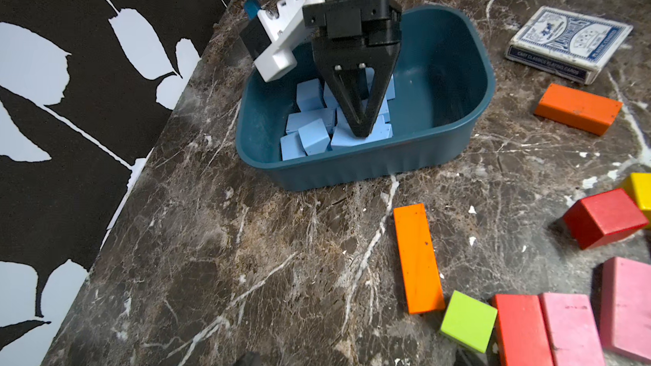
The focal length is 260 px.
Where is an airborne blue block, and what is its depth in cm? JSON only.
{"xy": [309, 99], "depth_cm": 31.8}
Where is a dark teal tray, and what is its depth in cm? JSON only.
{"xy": [443, 73], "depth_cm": 31.0}
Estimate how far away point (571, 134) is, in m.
0.251
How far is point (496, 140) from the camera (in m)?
0.268
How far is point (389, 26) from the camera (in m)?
0.196
